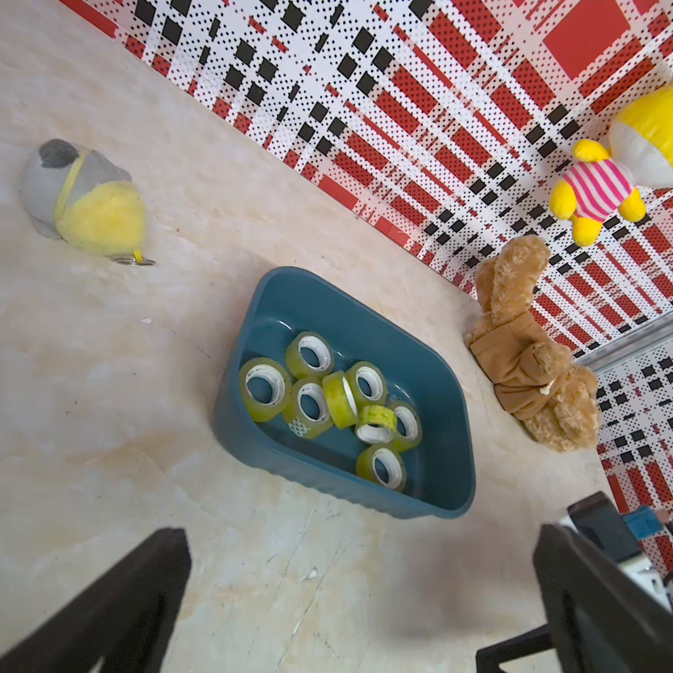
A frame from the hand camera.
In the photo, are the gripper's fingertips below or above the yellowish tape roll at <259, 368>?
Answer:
Below
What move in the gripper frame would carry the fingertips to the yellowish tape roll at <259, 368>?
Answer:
8.6 centimeters to the left; 8.3 centimeters down; 21.3 centimeters forward
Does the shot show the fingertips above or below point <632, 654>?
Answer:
Above
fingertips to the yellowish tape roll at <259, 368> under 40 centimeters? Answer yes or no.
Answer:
Yes
